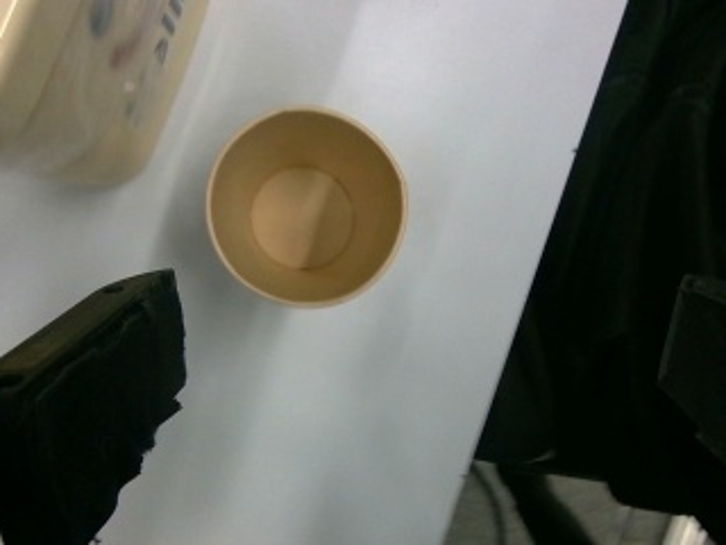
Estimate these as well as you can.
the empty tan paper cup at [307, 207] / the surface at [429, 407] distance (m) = 0.130
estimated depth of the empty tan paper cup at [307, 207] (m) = 0.257
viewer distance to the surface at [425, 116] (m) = 0.266
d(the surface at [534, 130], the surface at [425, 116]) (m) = 0.064
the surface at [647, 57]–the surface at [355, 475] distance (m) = 0.286
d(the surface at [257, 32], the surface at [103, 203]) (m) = 0.115
